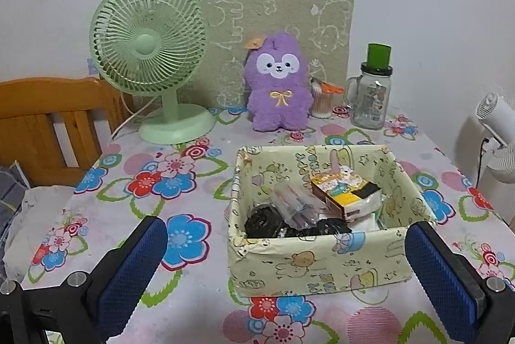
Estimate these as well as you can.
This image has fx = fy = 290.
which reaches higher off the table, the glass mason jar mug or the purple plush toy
The purple plush toy
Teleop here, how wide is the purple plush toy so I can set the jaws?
Roughly 0.124 metres
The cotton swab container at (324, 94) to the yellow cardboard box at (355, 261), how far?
Roughly 0.452 metres
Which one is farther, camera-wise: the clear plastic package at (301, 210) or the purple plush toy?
The purple plush toy
